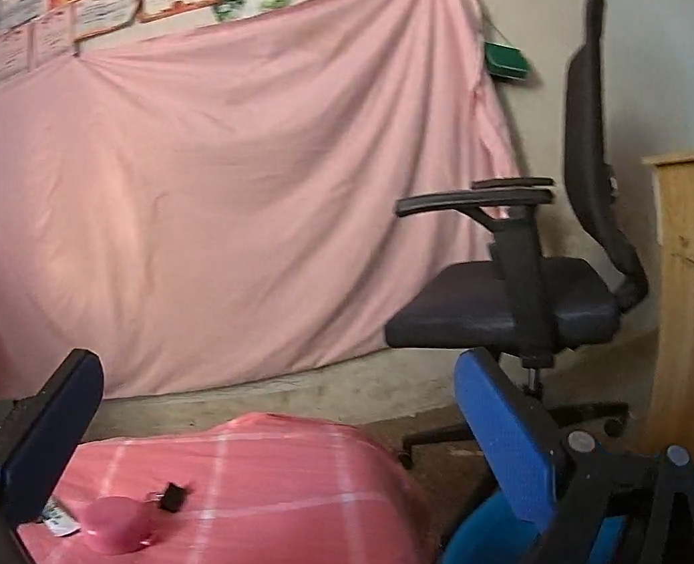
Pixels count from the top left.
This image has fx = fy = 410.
Operator: Measure the straight-line distance from the clip at pixel (x=174, y=497) to the spot at pixel (x=429, y=277).
A. 577mm
B. 336mm
C. 991mm
Robot: C
Operator: What's the length of the vector from the spot at pixel (x=56, y=558) to the spot at pixel (x=227, y=303)?
A. 1583mm
B. 984mm
C. 380mm
D. 612mm
Robot: B
Operator: Is the spot at pixel (x=524, y=256) less than 200mm from the camera?
A. No
B. Yes
Robot: A
Operator: Depth to the spot at pixel (x=391, y=145), please.
A. 1942mm
B. 3376mm
C. 643mm
D. 1117mm
Robot: D
Operator: Measure how far the spot at pixel (x=524, y=256) and the spot at pixel (x=365, y=255) are from each other.
A. 650mm
B. 332mm
Robot: A
Operator: i need the depth for the clip at pixel (x=174, y=497)
A. 130mm
B. 29mm
C. 274mm
D. 61mm
Robot: C
Operator: Estimate how far from the lens the spot at pixel (x=429, y=277) is.
A. 811mm
B. 560mm
C. 387mm
D. 1175mm
Robot: D
